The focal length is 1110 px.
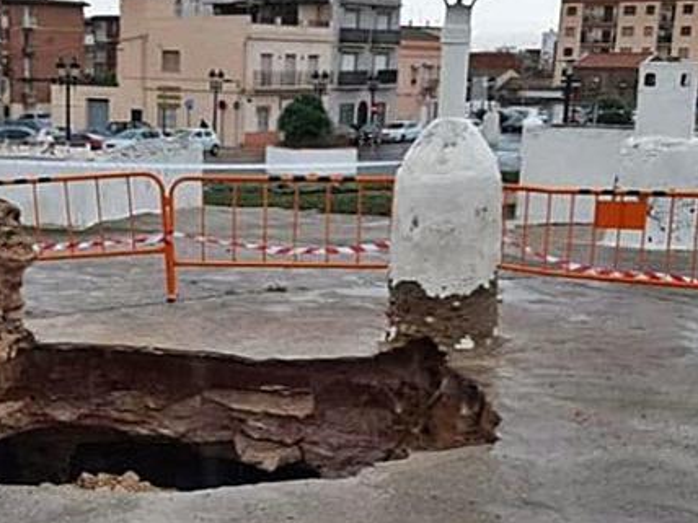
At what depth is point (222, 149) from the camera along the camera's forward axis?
4661 cm

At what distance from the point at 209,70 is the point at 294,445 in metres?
41.4

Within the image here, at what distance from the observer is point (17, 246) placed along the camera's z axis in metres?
7.66

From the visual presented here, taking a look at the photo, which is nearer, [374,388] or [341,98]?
[374,388]

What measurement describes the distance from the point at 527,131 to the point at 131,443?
33.8 feet

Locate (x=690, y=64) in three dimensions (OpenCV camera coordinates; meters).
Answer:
(4.25, -2.47, 14.52)

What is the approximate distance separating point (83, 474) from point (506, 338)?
3595mm

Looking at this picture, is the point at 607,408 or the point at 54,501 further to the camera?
the point at 607,408

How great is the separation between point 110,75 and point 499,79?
3216 centimetres

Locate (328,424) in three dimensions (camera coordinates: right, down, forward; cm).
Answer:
(-16, 127, 870)

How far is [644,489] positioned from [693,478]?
1.16ft

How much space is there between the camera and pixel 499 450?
6.33m

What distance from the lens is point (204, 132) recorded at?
42.1 metres

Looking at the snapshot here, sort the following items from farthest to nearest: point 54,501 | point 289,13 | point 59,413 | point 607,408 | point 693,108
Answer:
point 289,13 → point 693,108 → point 59,413 → point 607,408 → point 54,501

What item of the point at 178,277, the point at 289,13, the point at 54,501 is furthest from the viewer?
the point at 289,13

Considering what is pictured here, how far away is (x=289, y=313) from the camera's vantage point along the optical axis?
9.87 meters

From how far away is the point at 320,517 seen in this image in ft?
17.1

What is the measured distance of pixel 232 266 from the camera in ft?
37.6

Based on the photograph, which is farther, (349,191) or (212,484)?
(349,191)

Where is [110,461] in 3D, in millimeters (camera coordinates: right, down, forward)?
(-2063, 1738, 9478)

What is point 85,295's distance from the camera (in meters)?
10.5

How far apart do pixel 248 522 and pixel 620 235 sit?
34.0ft

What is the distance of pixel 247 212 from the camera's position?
18.5m
